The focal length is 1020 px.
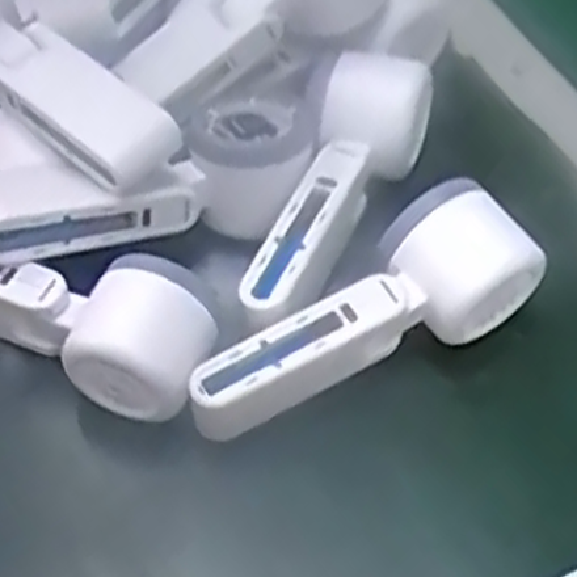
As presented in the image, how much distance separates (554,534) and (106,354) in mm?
197

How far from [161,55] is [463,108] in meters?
0.176

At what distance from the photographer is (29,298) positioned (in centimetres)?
42.9

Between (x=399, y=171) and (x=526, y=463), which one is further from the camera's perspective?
(x=399, y=171)

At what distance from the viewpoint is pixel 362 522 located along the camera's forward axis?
0.414 meters

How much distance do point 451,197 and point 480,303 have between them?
47mm

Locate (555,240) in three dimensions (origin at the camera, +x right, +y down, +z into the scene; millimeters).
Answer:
(126, -22, 507)

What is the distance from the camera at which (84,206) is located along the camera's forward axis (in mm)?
437

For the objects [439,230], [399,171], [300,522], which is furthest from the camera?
[399,171]

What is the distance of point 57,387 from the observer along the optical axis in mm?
455

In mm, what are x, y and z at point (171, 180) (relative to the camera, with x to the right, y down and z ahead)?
(-53, -48, 459)

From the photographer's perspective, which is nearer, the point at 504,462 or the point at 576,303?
the point at 504,462

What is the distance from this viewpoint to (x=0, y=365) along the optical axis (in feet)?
1.462

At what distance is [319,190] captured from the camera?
46.7cm

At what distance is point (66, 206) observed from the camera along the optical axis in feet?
1.428

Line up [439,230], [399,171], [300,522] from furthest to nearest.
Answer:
[399,171]
[439,230]
[300,522]

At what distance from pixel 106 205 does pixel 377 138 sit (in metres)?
0.136

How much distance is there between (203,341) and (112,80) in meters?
0.127

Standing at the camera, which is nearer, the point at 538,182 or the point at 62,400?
the point at 62,400

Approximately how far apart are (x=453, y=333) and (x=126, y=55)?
19.6cm

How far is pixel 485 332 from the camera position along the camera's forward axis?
476 mm

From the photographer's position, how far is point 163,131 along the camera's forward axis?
1.488 ft

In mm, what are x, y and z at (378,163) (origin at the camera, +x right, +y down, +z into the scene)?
(42, -59, 500)
